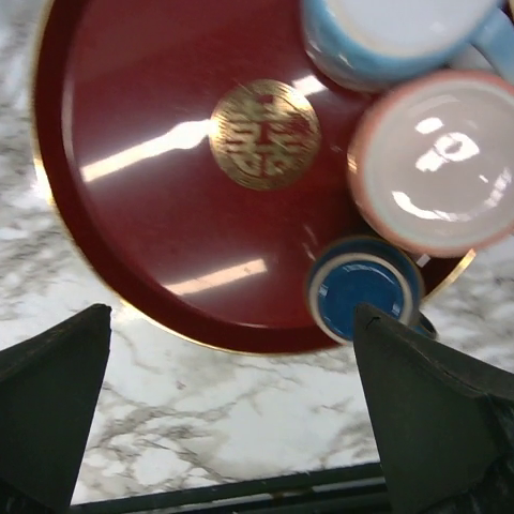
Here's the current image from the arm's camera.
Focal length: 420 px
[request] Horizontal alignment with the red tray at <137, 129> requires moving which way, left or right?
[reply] left
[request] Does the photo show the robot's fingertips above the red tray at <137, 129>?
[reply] no
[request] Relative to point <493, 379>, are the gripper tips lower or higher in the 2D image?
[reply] higher
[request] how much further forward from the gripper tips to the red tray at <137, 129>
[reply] 6.8 inches
